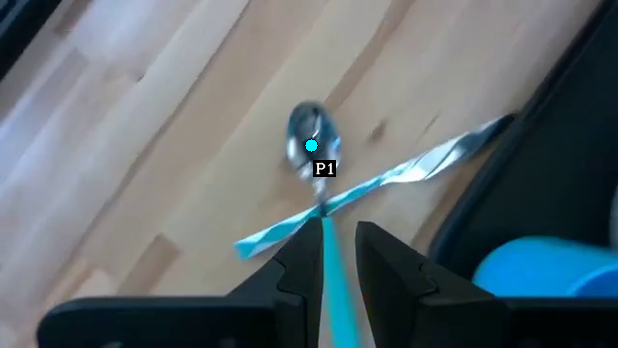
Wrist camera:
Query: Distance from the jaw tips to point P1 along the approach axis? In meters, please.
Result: 0.124 meters.
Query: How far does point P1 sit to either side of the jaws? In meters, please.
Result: For point P1: 0.011 meters to the left.
